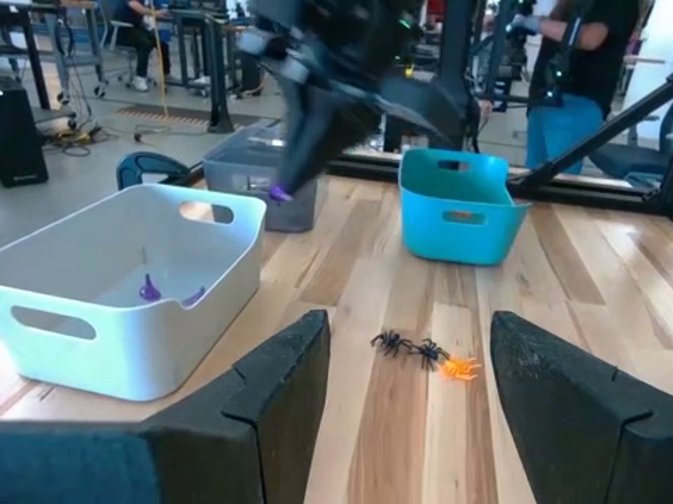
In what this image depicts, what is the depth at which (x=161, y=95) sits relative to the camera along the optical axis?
5.18 metres

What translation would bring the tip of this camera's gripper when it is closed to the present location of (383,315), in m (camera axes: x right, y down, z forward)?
(0.024, 0.038, 0.304)

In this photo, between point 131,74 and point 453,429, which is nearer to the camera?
point 453,429

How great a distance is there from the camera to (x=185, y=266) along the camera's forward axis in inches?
18.52

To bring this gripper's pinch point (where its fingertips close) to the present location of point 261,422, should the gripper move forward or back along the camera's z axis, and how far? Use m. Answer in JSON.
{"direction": "back", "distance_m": 0.048}

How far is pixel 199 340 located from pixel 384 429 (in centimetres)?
14.7

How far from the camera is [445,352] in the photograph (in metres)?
0.37

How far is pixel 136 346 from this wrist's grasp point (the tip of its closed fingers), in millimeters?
230

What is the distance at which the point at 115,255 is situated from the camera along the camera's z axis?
43.1cm

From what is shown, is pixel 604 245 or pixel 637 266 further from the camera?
pixel 604 245

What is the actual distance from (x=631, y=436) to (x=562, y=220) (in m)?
0.66

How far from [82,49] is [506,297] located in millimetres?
5993

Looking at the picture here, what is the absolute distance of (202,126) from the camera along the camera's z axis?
14.881 ft

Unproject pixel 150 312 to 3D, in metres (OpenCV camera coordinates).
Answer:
(-0.109, 0.036, 0.277)

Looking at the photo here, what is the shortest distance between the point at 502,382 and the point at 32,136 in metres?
3.56

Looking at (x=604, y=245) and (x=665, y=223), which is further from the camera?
(x=665, y=223)

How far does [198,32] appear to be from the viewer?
4.77 metres

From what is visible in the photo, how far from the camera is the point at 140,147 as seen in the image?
150.57 inches

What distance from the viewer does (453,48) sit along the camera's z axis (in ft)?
1.98

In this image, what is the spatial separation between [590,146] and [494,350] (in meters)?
0.67

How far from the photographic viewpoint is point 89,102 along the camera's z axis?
477.4cm

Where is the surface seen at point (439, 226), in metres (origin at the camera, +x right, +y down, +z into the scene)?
(0.110, -0.027, 0.477)

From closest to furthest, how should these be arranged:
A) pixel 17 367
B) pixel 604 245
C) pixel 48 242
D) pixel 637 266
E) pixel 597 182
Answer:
pixel 17 367
pixel 48 242
pixel 637 266
pixel 604 245
pixel 597 182

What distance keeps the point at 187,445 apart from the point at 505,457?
11.38 inches

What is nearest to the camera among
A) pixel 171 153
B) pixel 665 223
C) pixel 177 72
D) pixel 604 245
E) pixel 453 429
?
pixel 453 429

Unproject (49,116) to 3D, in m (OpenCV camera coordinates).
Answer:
(-2.230, -1.056, 3.722)

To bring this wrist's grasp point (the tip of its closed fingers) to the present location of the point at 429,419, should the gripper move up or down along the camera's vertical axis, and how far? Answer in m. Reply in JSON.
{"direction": "down", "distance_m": 0.095}
